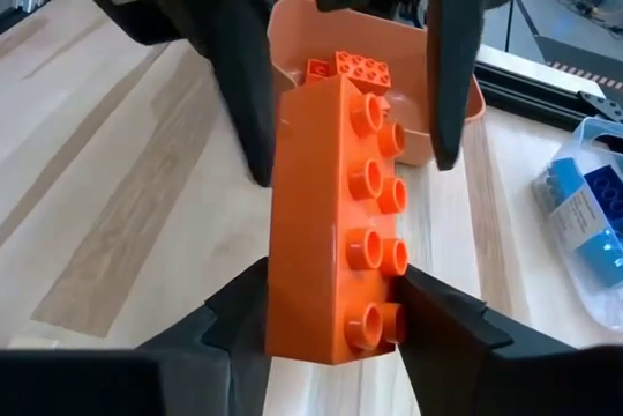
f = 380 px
How big is the gap between the gripper tips and the orange brick at pixel (335, 225)? Tell me briefly.
Answer: The orange brick at pixel (335, 225) lies roughly 27 millimetres from the fingertips.
